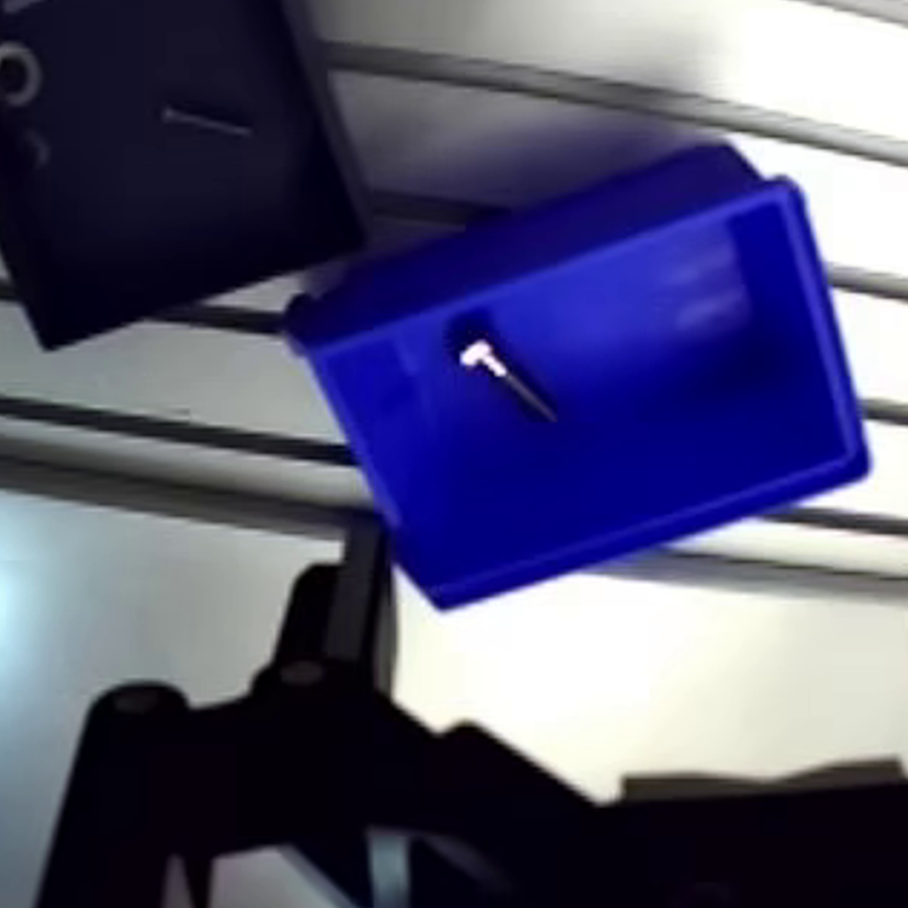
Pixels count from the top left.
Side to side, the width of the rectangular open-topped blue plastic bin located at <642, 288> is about 11.6 cm.
